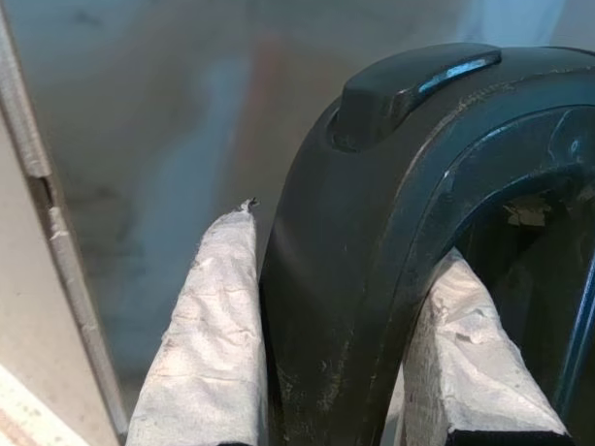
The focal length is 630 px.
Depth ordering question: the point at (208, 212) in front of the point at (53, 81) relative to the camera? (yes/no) no
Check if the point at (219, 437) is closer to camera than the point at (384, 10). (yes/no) yes
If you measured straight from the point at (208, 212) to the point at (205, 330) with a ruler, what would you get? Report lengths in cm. 10.6
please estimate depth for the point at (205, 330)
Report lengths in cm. 9.9
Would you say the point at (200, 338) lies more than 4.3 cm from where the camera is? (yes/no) yes
